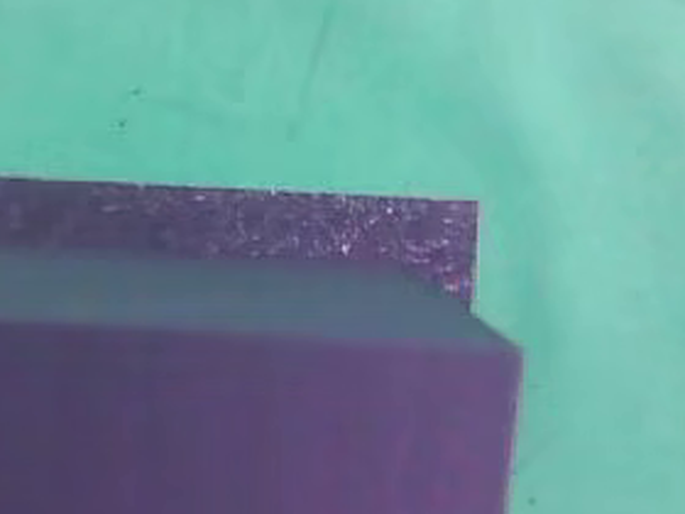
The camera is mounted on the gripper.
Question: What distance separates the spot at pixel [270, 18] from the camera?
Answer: About 0.24 meters.

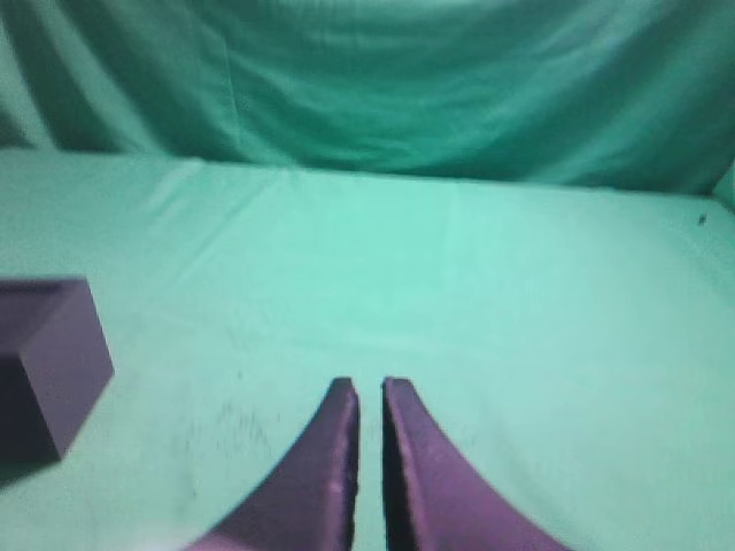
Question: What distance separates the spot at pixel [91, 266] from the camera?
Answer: About 0.53 meters.

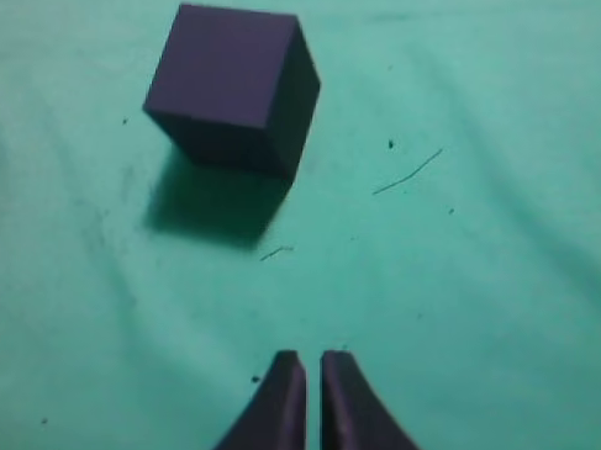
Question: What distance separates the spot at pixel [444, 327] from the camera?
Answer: About 0.25 meters.

